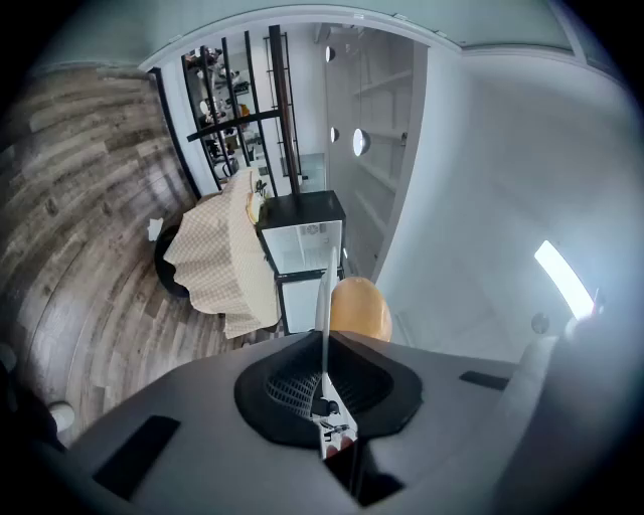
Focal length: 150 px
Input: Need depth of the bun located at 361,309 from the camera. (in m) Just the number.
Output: 0.12
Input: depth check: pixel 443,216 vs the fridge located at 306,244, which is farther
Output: pixel 443,216
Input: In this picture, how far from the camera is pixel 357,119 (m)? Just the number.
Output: 3.34
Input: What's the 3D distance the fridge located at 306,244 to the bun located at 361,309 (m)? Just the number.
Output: 1.05
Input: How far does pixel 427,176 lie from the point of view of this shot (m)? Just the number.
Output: 1.38
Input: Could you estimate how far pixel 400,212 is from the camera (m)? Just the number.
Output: 1.73
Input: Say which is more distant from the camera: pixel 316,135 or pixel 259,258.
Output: pixel 316,135
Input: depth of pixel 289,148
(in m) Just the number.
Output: 1.07
